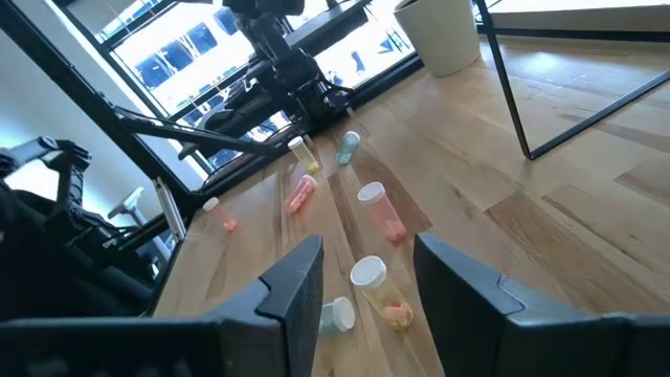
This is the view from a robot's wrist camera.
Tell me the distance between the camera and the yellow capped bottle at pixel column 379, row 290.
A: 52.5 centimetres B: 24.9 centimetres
B
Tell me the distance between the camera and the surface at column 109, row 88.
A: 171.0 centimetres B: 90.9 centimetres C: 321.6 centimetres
C
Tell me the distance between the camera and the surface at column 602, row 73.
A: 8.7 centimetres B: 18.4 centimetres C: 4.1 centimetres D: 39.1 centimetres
D
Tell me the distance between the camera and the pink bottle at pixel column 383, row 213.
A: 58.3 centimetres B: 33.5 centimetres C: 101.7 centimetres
B
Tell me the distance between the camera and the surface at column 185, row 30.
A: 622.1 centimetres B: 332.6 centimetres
B
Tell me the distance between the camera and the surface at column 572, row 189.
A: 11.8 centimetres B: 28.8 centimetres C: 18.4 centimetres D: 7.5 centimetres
B
